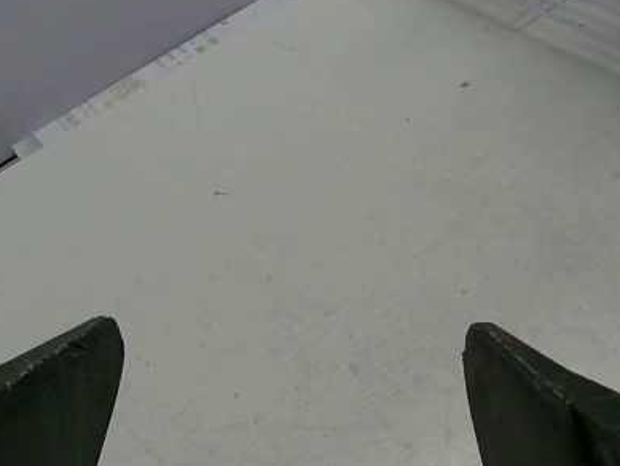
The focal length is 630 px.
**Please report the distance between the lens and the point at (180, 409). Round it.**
36 cm

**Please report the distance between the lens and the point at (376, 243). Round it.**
41 cm

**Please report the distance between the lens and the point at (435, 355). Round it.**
35 cm

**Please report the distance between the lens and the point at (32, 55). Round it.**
55 cm

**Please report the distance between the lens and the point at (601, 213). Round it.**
39 cm

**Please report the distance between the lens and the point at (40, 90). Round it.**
57 cm

